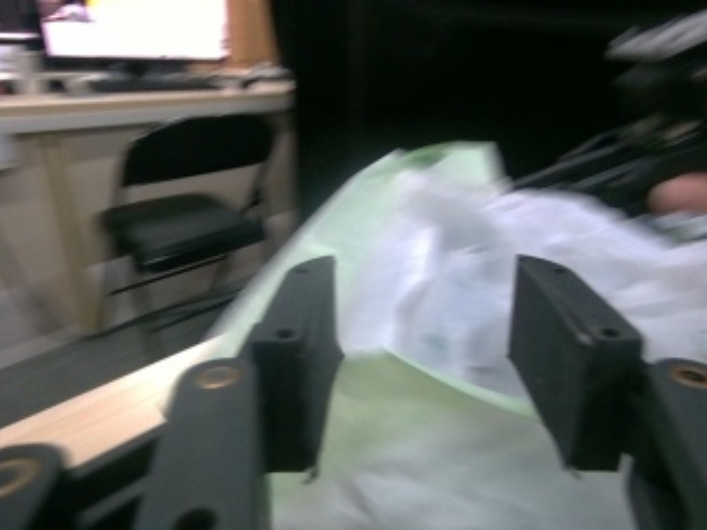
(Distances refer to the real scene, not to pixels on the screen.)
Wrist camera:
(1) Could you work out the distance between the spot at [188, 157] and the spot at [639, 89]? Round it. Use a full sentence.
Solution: Taking depth into account, the spot at [188, 157] and the spot at [639, 89] are 114 cm apart.
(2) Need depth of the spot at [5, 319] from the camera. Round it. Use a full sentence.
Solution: The spot at [5, 319] is at a depth of 142 cm.
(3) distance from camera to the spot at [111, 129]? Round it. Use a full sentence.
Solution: The z-distance from the camera to the spot at [111, 129] is 142 cm.
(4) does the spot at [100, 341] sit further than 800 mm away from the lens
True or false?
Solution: true
